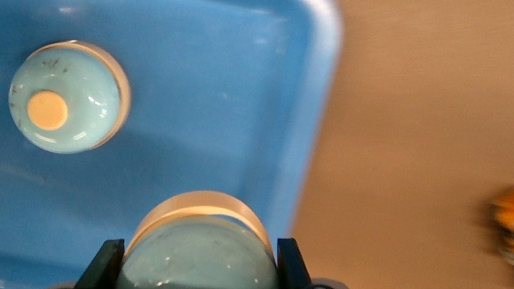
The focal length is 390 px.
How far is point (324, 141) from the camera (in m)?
0.246
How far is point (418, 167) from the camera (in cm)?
25.1
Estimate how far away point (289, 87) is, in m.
0.219
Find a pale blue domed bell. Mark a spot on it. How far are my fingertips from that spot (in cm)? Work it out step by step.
Where the fingertips would meet: pixel (199, 254), depth ≈ 16.4 cm
Pale blue domed bell: pixel (199, 283), depth ≈ 11.5 cm
Ahead = object depth - fingertip depth = 11.5 - 16.4 = -4.9 cm
Right of the fingertips ≈ 0.3 cm
Down from the fingertips ≈ -0.9 cm
Total distance = sqrt(ahead^2 + right^2 + down^2) = sqrt((-4.9)^2 + 0.3^2 + (-0.9)^2) = 5.0 cm
